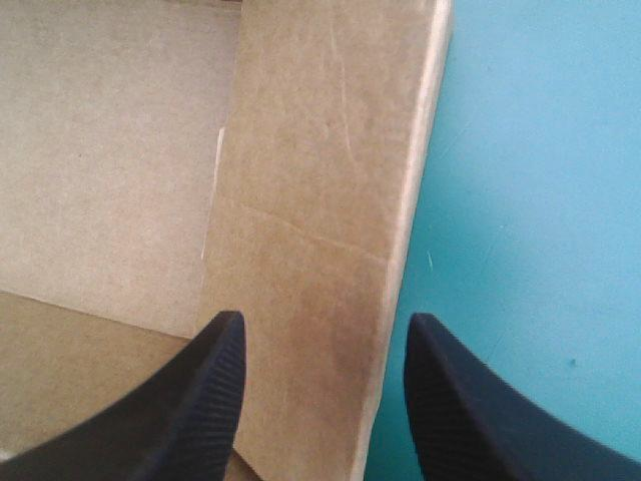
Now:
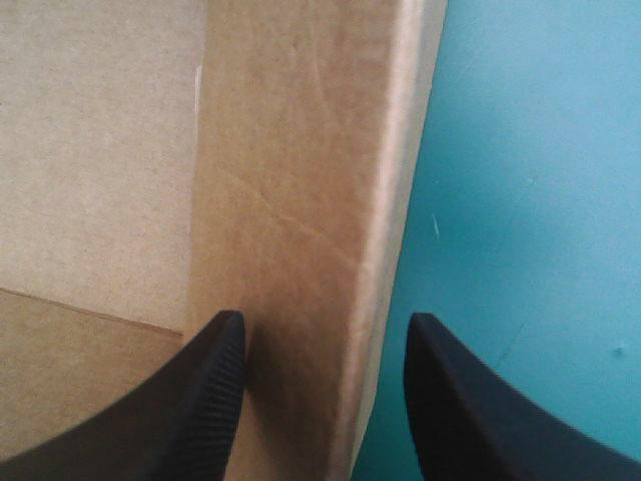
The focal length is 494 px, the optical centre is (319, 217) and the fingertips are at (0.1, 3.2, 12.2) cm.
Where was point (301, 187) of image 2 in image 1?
[334, 217]
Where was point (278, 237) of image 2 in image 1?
[311, 252]
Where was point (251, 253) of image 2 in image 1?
[282, 266]
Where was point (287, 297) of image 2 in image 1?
[323, 291]
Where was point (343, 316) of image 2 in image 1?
[375, 295]
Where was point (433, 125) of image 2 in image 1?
[427, 183]
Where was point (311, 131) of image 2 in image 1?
[344, 180]
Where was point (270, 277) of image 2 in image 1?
[304, 280]
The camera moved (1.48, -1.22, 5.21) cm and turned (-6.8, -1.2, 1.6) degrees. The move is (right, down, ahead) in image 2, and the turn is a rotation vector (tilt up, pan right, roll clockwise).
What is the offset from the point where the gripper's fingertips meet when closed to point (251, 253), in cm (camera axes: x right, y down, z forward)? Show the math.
In image 1: (282, 266)
Lens distortion: small
Corrected for the turn = (282, 266) rotated by (6.8, 1.2, -1.6) degrees = (293, 208)
Parallax in y = 208 - 253 = -45 px
Pixels from centre = 208 - 217 = -9 px
Depth = (focal length · move down - pixels from centre · move ahead) / parallax = (494 · (-1.22) - (-9) · 5.21) / (-45) = (-602.68 - (-46.89)) / (-45) = -555.79 / (-45) = 12.4 cm
Right of the camera = (x - centre x) · depth / focal length = (251 - 319) · 12.4 / 494 = -1.7 cm
Down from the camera = (y - centre y) · depth / focal length = (253 - 217) · 12.4 / 494 = 0.9 cm
From the fingertips = (right, down, depth) - fingertips = (-1.7, 0.9, 12.4) - (0.1, 3.2, 12.2) = (-1.8, -2.3, 0.2) cm
Between the fingers? no
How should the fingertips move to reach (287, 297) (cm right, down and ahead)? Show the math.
In image 1: (323, 291)
Lens distortion: small
Corrected for the turn = (323, 291) rotated by (6.8, 1.2, -1.6) degrees = (334, 232)
Parallax in y = 232 - 297 = -65 px
Pixels from centre = 232 - 217 = 15 px
Depth = (focal length · move down - pixels from centre · move ahead) / parallax = (494 · (-1.22) - 15 · 5.21) / (-65) = (-602.68 - 78.15) / (-65) = -680.83 / (-65) = 10.5 cm
Right of the camera = (x - centre x) · depth / focal length = (287 - 319) · 10.5 / 494 = -0.7 cm
Down from the camera = (y - centre y) · depth / focal length = (297 - 217) · 10.5 / 494 = 1.7 cm
From the fingertips = (right, down, depth) - fingertips = (-0.7, 1.7, 10.5) - (0.1, 3.2, 12.2) = (-0.8, -1.5, -1.7) cm
Between the fingers? no
